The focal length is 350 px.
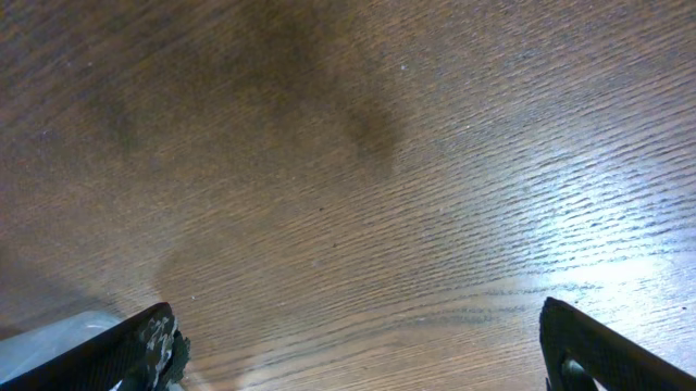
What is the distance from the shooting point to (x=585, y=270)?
15.4 cm

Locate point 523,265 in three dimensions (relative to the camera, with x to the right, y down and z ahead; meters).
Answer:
(0.079, 0.032, 0.156)

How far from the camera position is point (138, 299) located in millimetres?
184

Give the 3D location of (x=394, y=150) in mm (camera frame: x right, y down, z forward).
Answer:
(20, -17, 141)

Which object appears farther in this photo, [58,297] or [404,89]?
[58,297]

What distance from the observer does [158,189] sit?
158 mm

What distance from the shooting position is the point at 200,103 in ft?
0.460

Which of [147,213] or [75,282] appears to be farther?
[75,282]

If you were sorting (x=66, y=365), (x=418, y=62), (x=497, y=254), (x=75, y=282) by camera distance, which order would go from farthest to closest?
(x=75, y=282), (x=497, y=254), (x=418, y=62), (x=66, y=365)

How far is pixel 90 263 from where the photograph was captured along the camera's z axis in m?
0.178

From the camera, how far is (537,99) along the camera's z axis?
129mm

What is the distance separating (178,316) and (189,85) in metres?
0.091

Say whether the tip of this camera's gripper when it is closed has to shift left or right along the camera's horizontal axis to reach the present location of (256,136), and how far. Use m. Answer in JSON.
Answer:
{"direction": "left", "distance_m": 0.036}

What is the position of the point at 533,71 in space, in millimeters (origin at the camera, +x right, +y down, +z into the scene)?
(67, -44, 125)

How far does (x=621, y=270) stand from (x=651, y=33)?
96mm

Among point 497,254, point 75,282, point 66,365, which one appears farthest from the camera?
point 75,282

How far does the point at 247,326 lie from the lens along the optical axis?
0.185 m

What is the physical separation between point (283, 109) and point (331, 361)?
5.27 inches

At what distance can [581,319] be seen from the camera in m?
0.077

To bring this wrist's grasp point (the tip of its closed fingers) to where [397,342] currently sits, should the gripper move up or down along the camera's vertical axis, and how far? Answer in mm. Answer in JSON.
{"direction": "down", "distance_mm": 41}

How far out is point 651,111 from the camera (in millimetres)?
127

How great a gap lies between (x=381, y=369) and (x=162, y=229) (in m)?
0.133

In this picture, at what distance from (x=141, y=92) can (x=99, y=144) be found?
33 millimetres

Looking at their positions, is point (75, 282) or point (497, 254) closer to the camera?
point (497, 254)

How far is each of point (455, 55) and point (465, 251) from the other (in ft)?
0.269

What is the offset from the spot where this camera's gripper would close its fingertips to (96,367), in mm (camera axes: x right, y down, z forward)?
(-44, -4, -32)

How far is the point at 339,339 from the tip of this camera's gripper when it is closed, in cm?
9.6
